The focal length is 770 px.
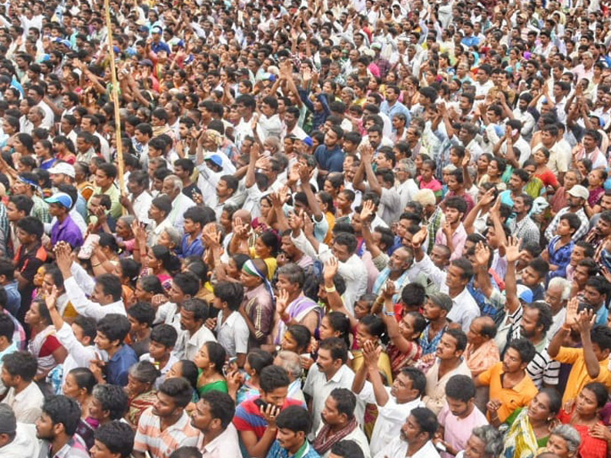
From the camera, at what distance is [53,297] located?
4.74 m

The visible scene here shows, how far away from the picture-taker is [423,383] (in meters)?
3.88

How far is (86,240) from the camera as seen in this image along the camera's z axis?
18.9ft

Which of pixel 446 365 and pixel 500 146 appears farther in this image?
pixel 500 146

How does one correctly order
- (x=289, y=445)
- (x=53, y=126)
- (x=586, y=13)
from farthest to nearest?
(x=586, y=13) → (x=53, y=126) → (x=289, y=445)

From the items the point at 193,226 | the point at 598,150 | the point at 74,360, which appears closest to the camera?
the point at 74,360

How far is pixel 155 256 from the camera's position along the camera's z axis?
5520mm

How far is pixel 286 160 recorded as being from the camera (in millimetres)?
7165

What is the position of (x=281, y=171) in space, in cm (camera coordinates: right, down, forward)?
(-21, -52, 699)

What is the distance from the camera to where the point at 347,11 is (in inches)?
609

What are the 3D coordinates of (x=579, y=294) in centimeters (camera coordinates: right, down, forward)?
(176, 42, 483)

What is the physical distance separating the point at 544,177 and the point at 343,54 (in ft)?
20.5

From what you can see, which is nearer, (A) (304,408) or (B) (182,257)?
(A) (304,408)

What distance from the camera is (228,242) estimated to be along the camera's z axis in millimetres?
5840

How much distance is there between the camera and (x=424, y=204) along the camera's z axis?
6.37m

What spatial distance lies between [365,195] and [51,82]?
5.21 metres

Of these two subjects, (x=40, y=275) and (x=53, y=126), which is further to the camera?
(x=53, y=126)

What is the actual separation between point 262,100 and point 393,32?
19.7ft

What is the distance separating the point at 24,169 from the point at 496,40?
327 inches

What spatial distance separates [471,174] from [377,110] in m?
1.82

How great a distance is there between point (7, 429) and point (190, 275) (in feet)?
5.15

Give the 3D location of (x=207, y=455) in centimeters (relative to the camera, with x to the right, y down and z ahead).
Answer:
(-47, 109, 375)

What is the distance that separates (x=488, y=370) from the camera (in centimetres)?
424
